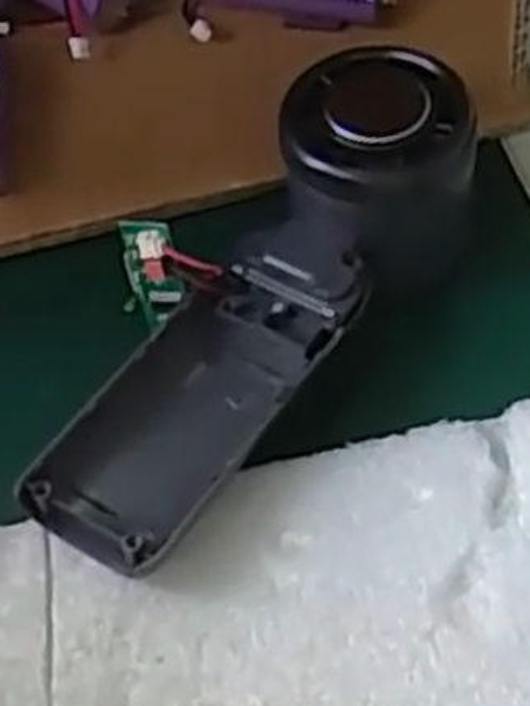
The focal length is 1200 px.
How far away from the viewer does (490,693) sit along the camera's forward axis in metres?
0.28

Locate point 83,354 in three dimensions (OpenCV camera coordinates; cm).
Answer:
(-5.3, 0.0, 36.6)

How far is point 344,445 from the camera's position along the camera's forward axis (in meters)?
0.32

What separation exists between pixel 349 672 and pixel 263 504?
5.0 centimetres

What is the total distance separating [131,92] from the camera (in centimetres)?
42.4

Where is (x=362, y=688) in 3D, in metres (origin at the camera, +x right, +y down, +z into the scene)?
(0.023, 0.077, 0.280)

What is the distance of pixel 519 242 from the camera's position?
0.38 meters

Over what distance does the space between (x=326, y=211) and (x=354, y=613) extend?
110mm

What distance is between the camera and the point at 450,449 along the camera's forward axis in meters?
0.32

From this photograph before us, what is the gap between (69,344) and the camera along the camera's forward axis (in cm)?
36.9

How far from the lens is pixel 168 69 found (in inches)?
16.84

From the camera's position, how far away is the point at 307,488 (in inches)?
12.39

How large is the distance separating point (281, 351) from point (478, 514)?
0.234ft

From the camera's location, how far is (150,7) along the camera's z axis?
0.45 m

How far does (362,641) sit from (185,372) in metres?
0.09

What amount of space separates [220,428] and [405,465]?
0.05 meters

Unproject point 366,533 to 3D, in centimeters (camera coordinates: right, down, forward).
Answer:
(2.6, 4.6, 30.5)
